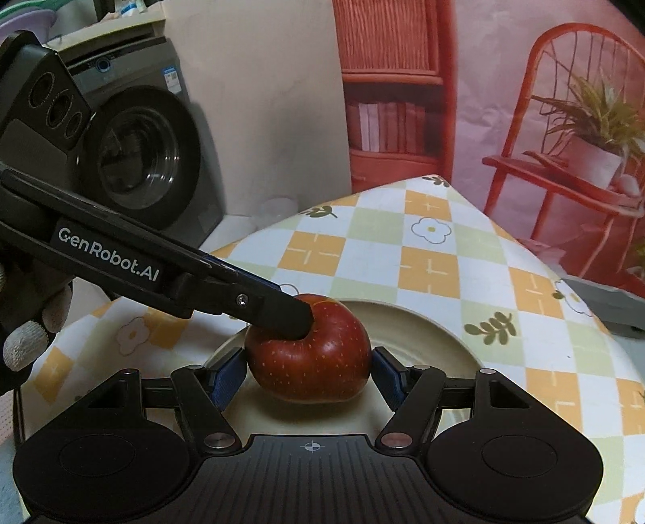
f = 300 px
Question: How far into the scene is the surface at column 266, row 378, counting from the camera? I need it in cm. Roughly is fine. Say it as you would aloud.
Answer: Twelve centimetres.

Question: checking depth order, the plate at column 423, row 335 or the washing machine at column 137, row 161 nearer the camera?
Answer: The plate.

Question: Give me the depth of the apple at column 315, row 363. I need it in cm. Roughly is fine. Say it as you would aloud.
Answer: Twelve centimetres.

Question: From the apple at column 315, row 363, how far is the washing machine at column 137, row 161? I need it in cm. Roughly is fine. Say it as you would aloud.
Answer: One hundred twelve centimetres.

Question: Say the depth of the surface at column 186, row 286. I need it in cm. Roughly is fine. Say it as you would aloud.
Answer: Nine centimetres.

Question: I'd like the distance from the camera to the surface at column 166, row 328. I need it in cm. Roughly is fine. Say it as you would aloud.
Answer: Twenty-four centimetres.

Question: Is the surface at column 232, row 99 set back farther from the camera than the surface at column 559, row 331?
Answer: Yes.

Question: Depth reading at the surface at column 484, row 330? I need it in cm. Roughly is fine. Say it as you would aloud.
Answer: Twenty centimetres.

